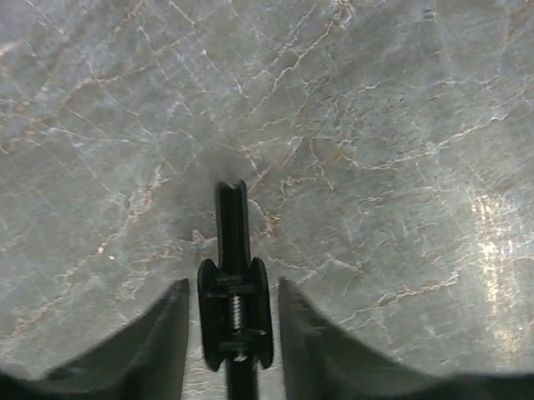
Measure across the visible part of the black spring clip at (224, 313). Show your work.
Actual size ≈ 2.4 cm
Endpoints: (200, 316), (269, 310)
Apparent size = sqrt((269 - 200)^2 + (316 - 310)^2) = 69 px
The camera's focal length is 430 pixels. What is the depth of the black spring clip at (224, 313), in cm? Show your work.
Distance from the camera = focal length * actual size / apparent size = 430 * 2.4 / 69 = 15.0 cm
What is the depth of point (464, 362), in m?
0.188
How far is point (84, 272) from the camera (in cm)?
20.1
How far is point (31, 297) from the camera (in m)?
0.208
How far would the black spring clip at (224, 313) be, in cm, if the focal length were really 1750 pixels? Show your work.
Distance from the camera = focal length * actual size / apparent size = 1750 * 2.4 / 69 = 60.9 cm
